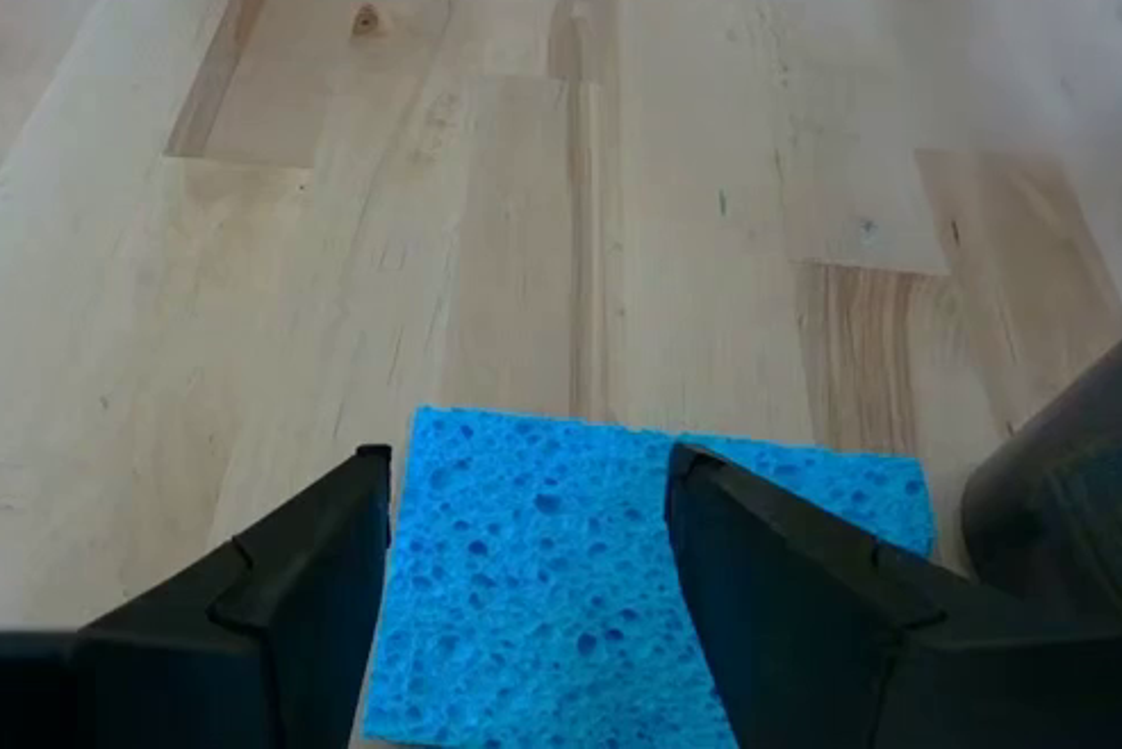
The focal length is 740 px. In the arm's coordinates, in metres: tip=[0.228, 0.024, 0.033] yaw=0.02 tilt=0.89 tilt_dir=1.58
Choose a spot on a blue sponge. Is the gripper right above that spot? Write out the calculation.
Blue sponge: pixel (608, 568)
Going straight down, the gripper lands at: (516, 545)
Offset right in the picture: about 0.017 m
Offset up in the picture: about -0.004 m
Picture right, in the arm's axes = (cos(yaw), sin(yaw)) = (cos(0.02), sin(0.02)) = (1.000, 0.020)
Picture up, in the arm's axes = (-sin(yaw), cos(yaw)) = (-0.020, 1.000)
Move = offset right * picture right + offset up * picture up = 0.017 * (1.000, 0.020) + (-0.004) * (-0.020, 1.000) = (0.017, -0.004) m
New position = tip + move = (0.228, 0.024) + (0.017, -0.004) = (0.245, 0.020) m
Distance to move = sqrt(0.017^2 + (-0.004)^2) = 0.017 m
Lined up (within 0.02 m)? 0.017 < 0.02, so yes
